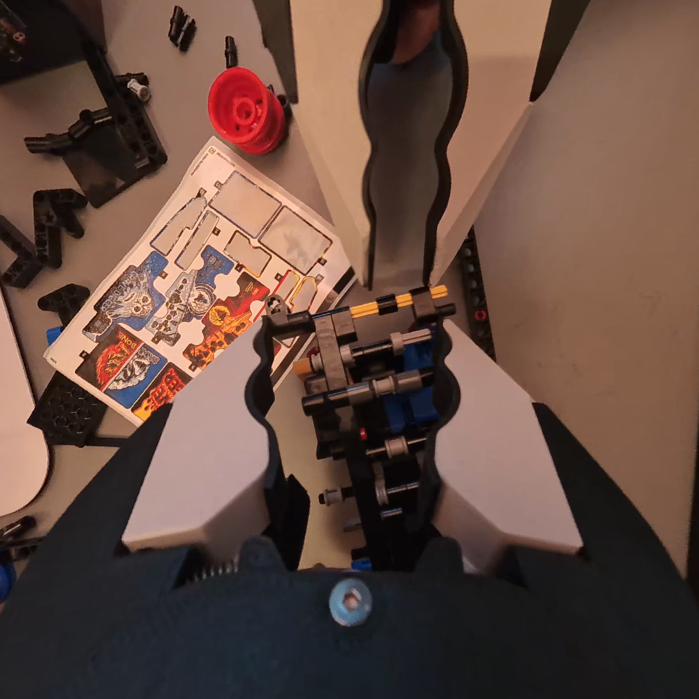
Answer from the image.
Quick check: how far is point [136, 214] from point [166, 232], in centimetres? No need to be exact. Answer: ~2 centimetres
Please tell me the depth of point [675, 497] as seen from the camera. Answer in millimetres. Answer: About 173 millimetres from the camera.
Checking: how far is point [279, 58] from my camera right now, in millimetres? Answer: Point [279, 58] sits about 100 millimetres away.
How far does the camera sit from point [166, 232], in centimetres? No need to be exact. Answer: 19 centimetres, roughly.
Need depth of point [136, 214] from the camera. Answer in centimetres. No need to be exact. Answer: It's about 19 centimetres away.
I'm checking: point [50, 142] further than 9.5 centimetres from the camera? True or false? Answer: True.
